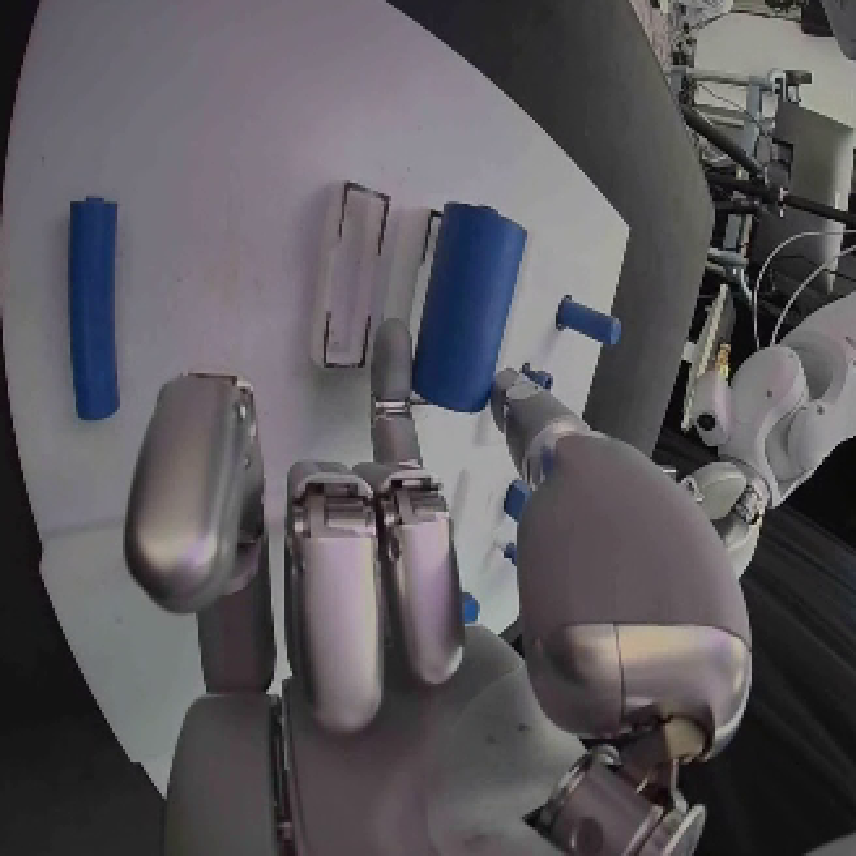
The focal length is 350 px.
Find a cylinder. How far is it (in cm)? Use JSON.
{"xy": [468, 306], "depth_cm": 11.6}
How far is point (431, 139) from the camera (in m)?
0.13
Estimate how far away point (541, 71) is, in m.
0.16
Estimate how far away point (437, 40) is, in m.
0.12
